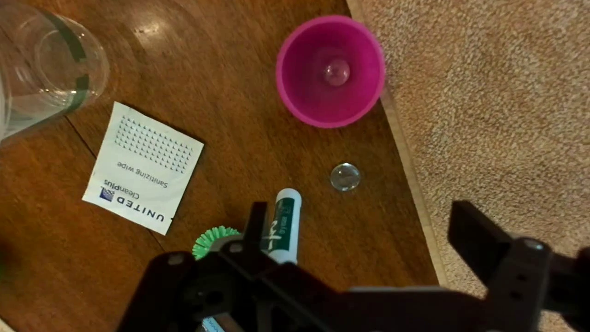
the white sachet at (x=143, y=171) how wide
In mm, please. 65 mm
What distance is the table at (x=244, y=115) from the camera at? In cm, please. 22.6 cm
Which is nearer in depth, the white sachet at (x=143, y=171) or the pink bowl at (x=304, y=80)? The pink bowl
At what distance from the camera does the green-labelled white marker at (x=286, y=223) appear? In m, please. 0.196 m
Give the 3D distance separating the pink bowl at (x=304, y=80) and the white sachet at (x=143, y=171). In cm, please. 13.0 cm
